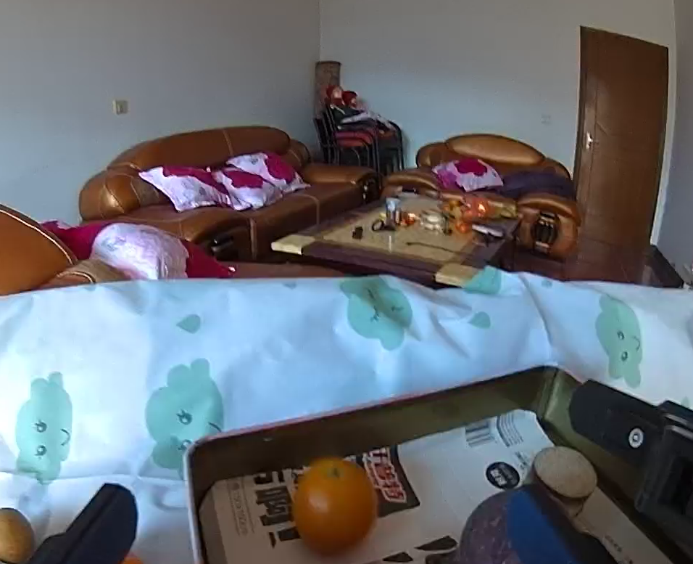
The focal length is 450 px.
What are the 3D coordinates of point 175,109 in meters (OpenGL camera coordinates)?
(-1.165, 1.260, -2.820)

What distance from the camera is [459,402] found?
0.212 metres

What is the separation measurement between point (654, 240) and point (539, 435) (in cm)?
451.7

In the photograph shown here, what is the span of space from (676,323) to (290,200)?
102.39 inches

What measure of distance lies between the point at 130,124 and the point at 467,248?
2.195 m

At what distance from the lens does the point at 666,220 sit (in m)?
3.397

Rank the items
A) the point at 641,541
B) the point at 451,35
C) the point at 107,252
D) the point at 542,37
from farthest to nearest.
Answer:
1. the point at 451,35
2. the point at 542,37
3. the point at 107,252
4. the point at 641,541

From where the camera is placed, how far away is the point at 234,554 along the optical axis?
15.4 centimetres

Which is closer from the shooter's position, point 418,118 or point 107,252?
point 107,252

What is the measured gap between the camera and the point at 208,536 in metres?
0.158

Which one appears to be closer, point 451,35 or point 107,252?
point 107,252

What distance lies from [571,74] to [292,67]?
8.637 feet

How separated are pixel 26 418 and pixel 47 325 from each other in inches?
2.41

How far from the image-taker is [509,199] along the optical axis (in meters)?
3.135

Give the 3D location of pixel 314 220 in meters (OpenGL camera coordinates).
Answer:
(-0.196, 0.394, -2.802)

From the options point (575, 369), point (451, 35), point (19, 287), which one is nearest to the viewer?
point (575, 369)

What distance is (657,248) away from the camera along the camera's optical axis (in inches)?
140.47

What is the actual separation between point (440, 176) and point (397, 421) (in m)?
3.495

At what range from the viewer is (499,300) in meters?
0.269

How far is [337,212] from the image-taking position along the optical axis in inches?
120.93

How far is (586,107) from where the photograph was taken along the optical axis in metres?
3.544

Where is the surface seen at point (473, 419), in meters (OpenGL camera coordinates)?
(0.070, -0.072, -0.225)

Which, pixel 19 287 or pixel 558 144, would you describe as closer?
pixel 19 287
